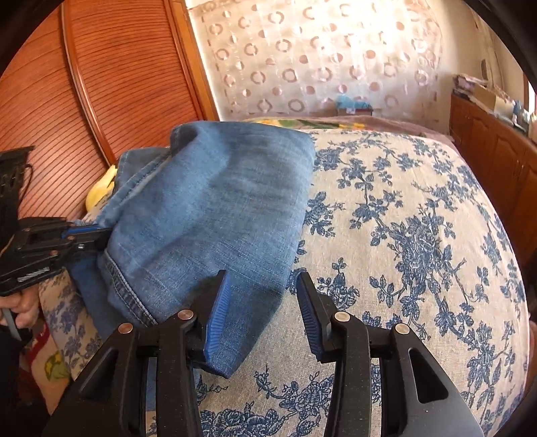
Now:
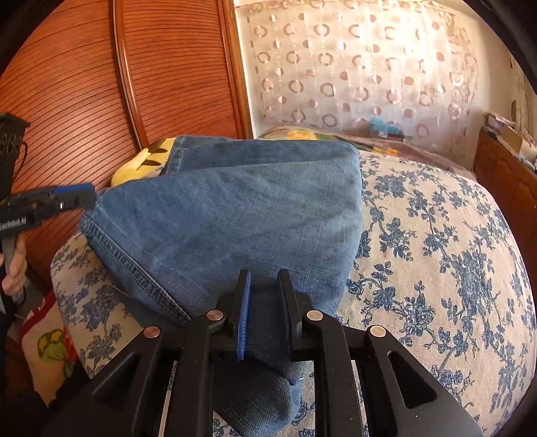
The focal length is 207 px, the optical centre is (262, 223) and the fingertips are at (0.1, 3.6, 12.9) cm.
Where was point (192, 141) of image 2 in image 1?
[134, 154]
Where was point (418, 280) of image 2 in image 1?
[338, 258]
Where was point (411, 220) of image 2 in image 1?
[341, 191]
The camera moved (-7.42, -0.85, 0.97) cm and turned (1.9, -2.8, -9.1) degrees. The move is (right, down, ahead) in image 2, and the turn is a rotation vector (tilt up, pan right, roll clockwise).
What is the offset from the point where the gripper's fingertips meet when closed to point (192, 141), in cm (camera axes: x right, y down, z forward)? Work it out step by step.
Match in image 1: (134, 154)
Lens distortion: too large to triangulate
Estimated depth ≈ 29.2 cm
Right of the camera ≈ -11.0 cm
Down from the camera ≈ -12.8 cm
From the fingertips = (right, down, depth) - fingertips = (-11.0, -12.8, 29.2) - (0.1, 3.6, 12.9) = (-11.1, -16.4, 16.3) cm
If I closed now, would that point be between the fingertips? no
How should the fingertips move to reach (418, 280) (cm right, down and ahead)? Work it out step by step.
Match in image 1: (338, 258)
Lens distortion: too large to triangulate
Estimated depth ≈ 13.6 cm
Right of the camera ≈ 13.5 cm
Down from the camera ≈ 5.0 cm
From the fingertips = (right, down, depth) - fingertips = (13.5, 5.0, 13.6) - (0.1, 3.6, 12.9) = (13.4, 1.4, 0.7) cm
If I closed now, would that point be between the fingertips? no
